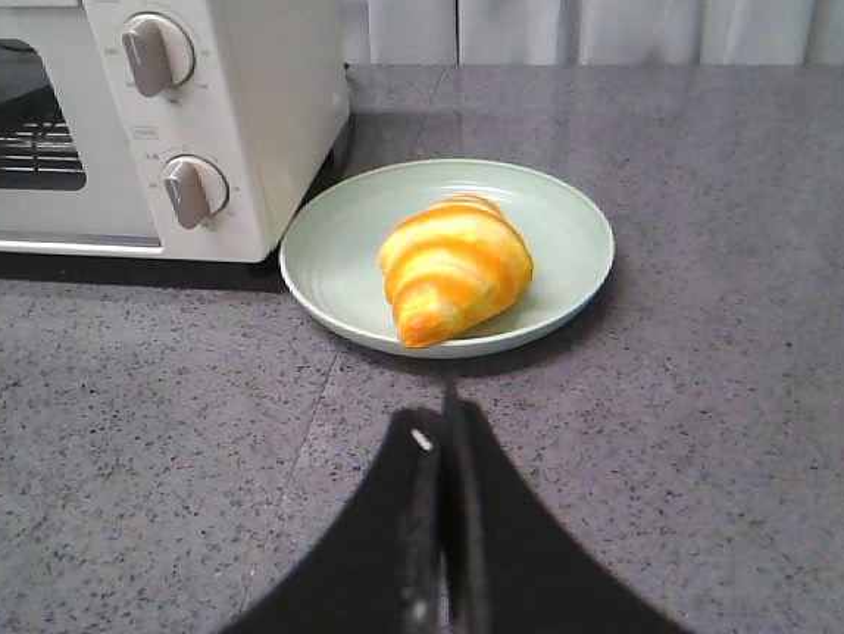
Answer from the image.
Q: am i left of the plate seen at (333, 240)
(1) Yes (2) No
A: (2) No
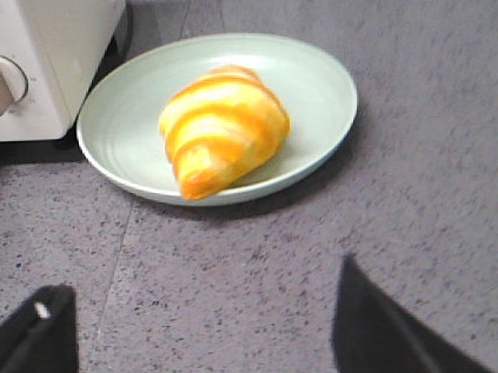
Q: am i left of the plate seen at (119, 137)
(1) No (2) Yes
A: (1) No
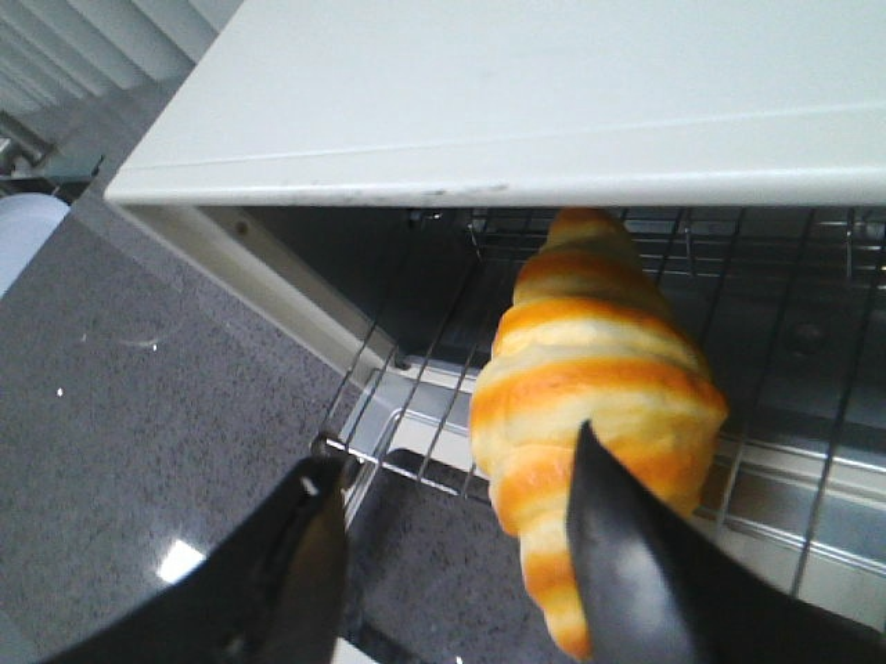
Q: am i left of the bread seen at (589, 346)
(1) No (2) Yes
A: (2) Yes
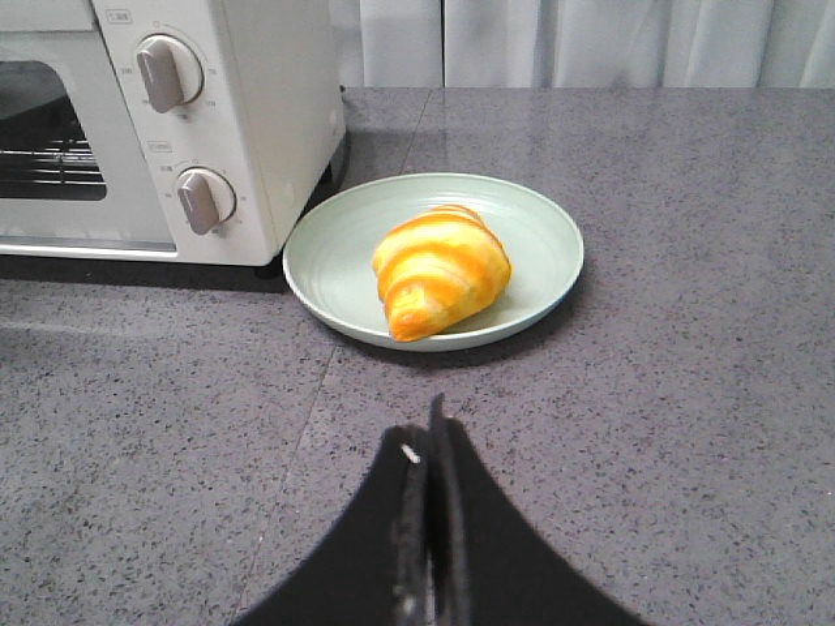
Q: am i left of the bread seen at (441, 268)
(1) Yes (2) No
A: (1) Yes
